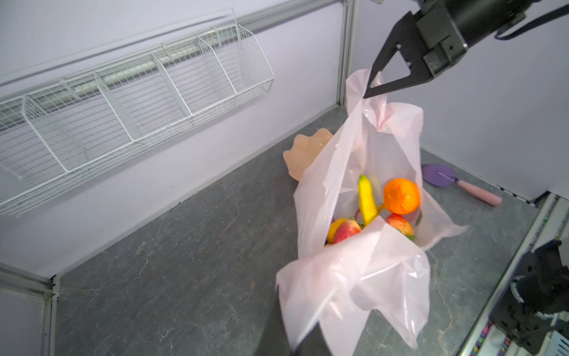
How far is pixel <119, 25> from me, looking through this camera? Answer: About 403 millimetres.
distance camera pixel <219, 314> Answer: About 454 millimetres.
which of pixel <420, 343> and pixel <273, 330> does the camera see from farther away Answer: Pixel <420, 343>.
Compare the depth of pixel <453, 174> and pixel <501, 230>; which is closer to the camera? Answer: Pixel <501, 230>.
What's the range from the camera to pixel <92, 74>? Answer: About 403 millimetres.
